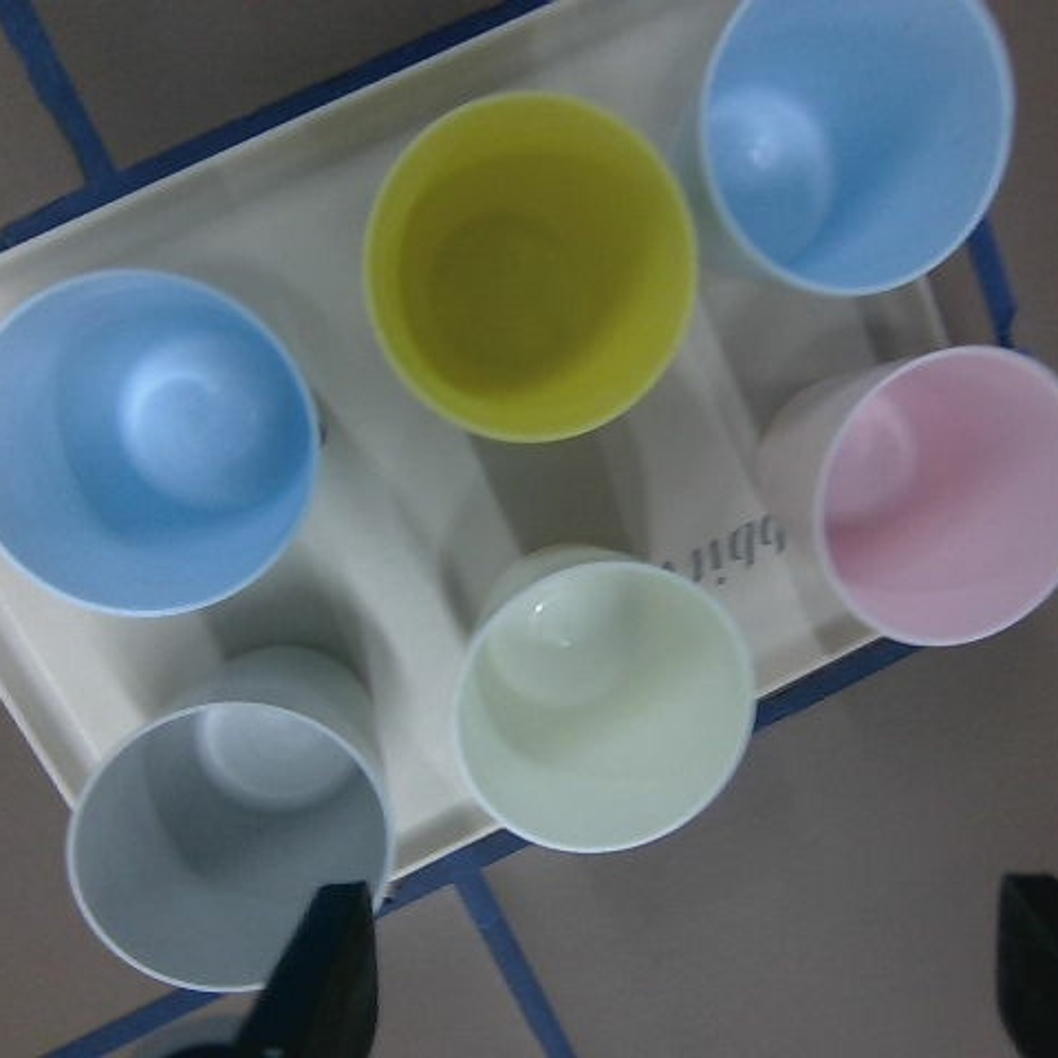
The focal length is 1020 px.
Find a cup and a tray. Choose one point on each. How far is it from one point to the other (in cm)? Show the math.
Cup: at (530, 236), depth ≈ 28.9 cm
Tray: at (426, 508), depth ≈ 31.6 cm
Gap in the image plane ≈ 8.3 cm
Depth gap = 31.6 - 28.9 = 2.7 cm
Distance = √(gap in the image plane² + depth gap²) = √(8.3² + 2.7²) = 8.7 cm
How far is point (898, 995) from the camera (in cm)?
38.5
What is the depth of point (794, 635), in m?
0.344
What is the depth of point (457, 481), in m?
0.315
